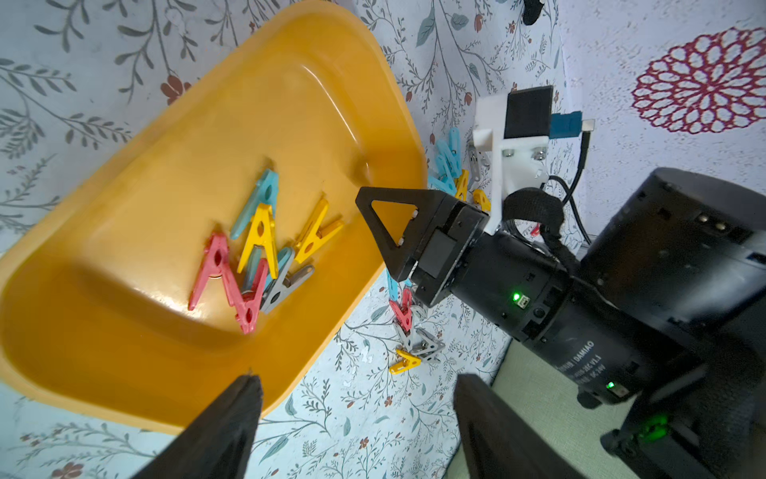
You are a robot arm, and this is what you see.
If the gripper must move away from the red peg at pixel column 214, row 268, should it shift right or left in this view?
Right.
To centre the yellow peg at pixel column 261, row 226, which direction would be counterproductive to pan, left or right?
Right.
